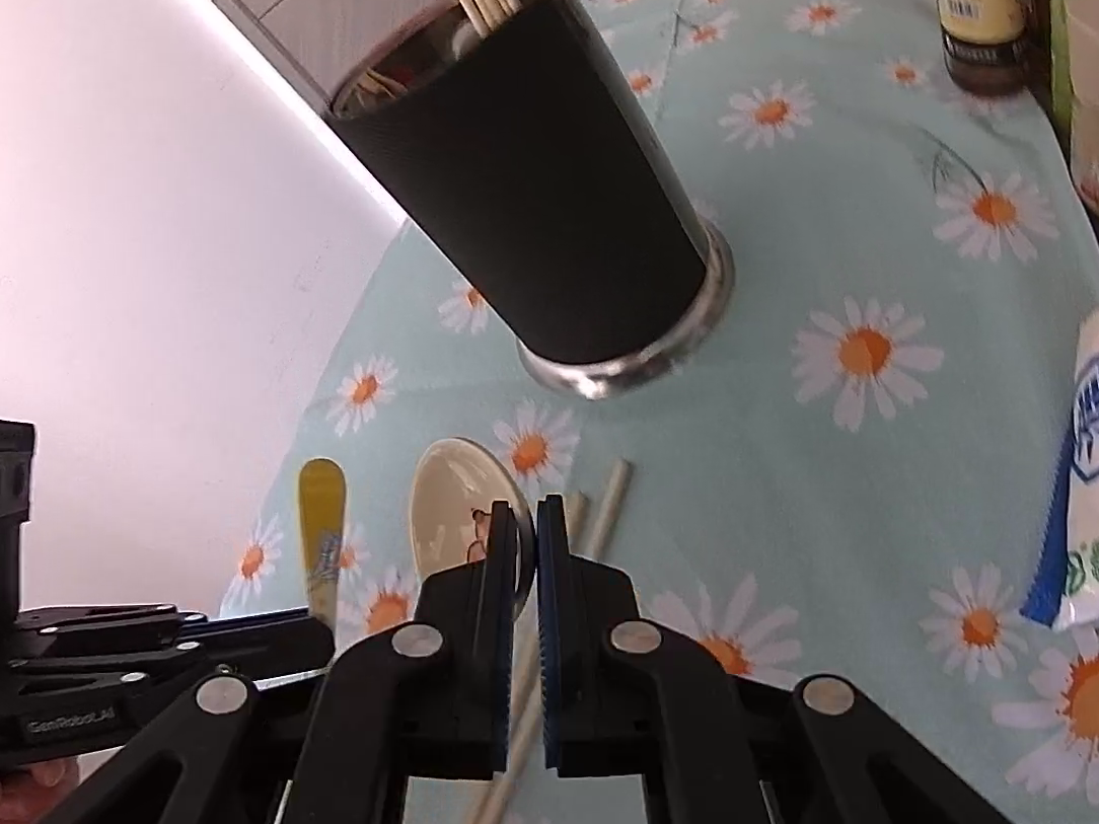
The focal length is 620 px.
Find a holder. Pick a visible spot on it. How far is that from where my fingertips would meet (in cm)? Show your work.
Where the fingertips would meet: pixel (525, 537), depth ≈ 12.9 cm
Holder: pixel (527, 199), depth ≈ 21.2 cm
Forward = object depth - fingertip depth = 21.2 - 12.9 = 8.3 cm
Right of the fingertips ≈ 0.1 cm
Down from the fingertips ≈ -9.5 cm
Distance = √(forward² + right² + down²) = √(8.3² + 0.1² + (-9.5)²) = 12.6 cm
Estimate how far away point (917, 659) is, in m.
0.149
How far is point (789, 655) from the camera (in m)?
0.174
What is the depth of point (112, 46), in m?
1.149
